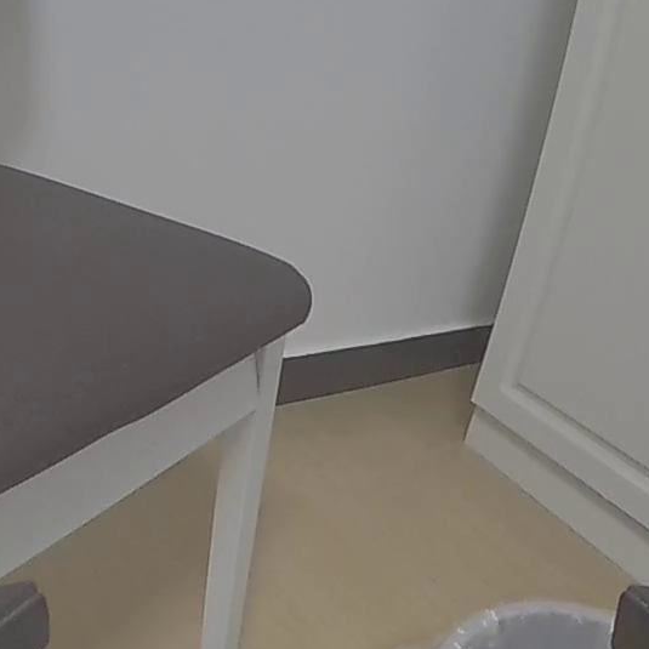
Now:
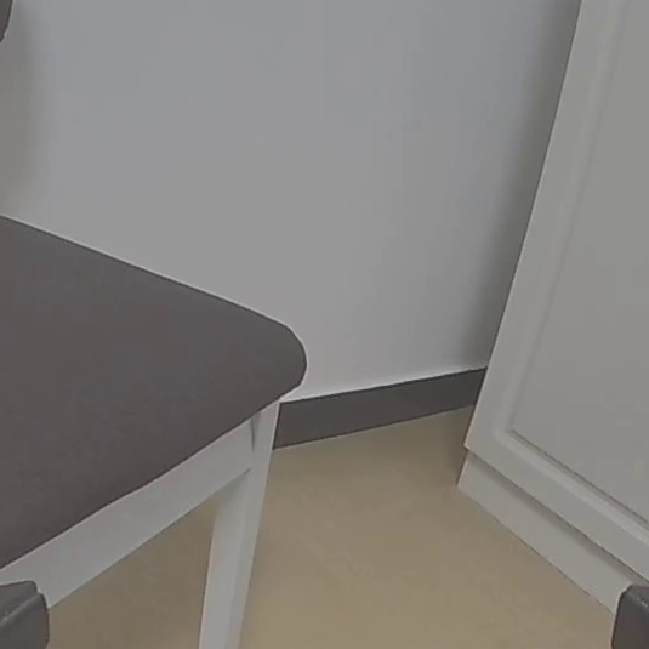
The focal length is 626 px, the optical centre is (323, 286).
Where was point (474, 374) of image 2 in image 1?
[480, 330]
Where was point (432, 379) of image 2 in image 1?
[438, 335]
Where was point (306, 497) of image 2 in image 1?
[312, 452]
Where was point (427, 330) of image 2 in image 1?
[433, 286]
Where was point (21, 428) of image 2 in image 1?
[17, 357]
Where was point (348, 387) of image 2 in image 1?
[355, 342]
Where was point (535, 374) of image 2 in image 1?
[542, 327]
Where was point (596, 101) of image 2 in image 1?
[603, 50]
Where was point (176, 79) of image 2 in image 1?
[177, 29]
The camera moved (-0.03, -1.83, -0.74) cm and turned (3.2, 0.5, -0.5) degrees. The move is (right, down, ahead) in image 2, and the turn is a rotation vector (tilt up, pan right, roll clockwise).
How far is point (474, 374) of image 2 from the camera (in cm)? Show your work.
In image 1: (480, 330)
Lens distortion: small
Corrected for the turn = (480, 330) rotated by (-3.2, -0.5, 0.5) degrees = (475, 367)
Parallax in y = 367 - 374 = -7 px, too small to triangulate
Depth by eye ~ 127.8 cm
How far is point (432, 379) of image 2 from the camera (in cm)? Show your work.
In image 1: (438, 335)
Lens distortion: small
Corrected for the turn = (438, 335) rotated by (-3.2, -0.5, 0.5) degrees = (432, 371)
Parallax in y = 371 - 379 = -8 px, too small to triangulate
Depth by eye ~ 120.9 cm
